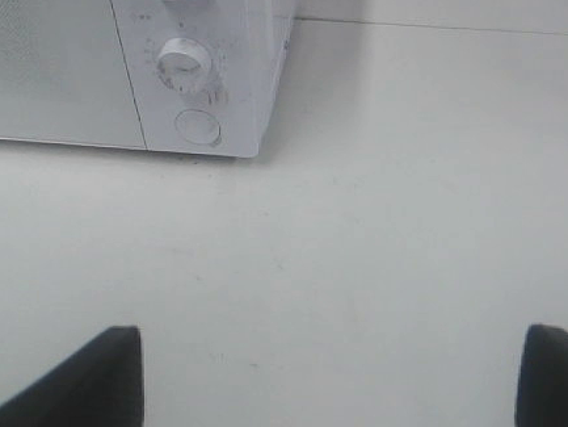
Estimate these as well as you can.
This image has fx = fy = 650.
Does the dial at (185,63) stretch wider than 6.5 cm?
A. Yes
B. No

B

